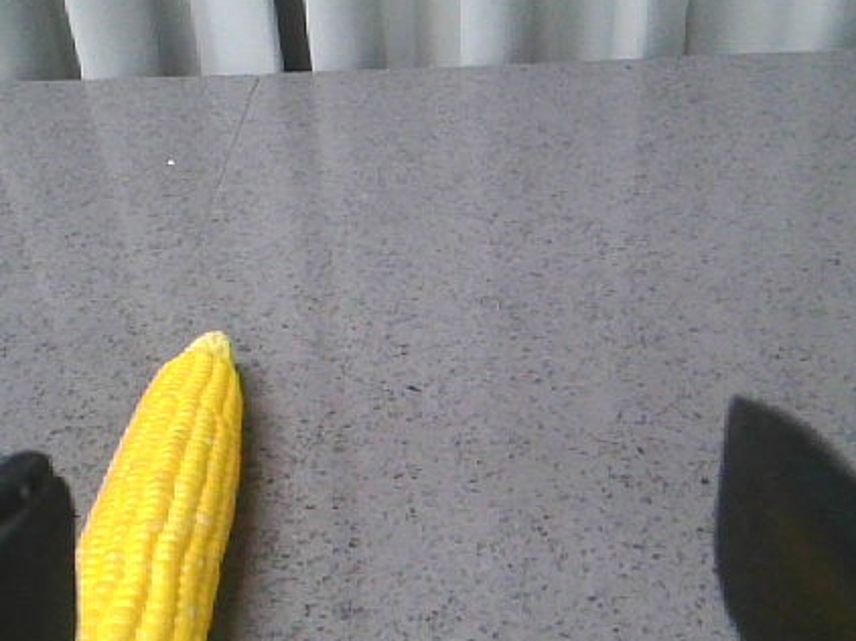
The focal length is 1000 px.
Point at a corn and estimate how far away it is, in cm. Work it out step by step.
Location: (153, 540)
Edge pixels: (86, 525), (221, 554)
Size in pixels = sqrt((221 - 86)^2 + (554 - 525)^2) = 138 px
Actual size ≈ 4.5 cm
Distance from the camera = focal length * actual size / size in pixels = 1000 * 4.5 / 138 = 32.6 cm
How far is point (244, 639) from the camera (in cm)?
34.0
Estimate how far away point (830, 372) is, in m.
0.435
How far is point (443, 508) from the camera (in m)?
0.383
